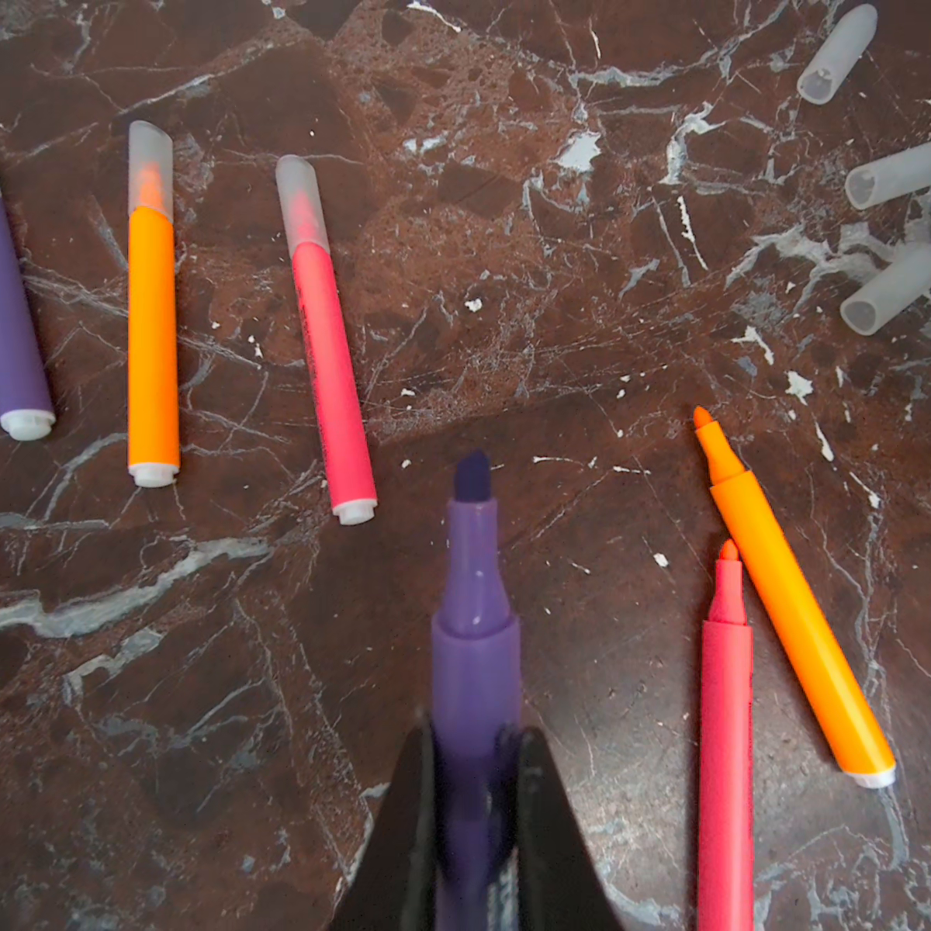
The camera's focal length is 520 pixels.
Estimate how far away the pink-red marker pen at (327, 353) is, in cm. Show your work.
Real size ~ 13.8 cm
Endpoints: (291, 155), (358, 523)
Size in the image = sqrt((358 - 291)**2 + (523 - 155)**2) = 374 px
Depth = focal length * real size / size in the image = 520 * 13.8 / 374 = 19.2 cm
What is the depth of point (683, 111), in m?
0.22
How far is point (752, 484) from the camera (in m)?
0.18
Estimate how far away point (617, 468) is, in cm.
19.2
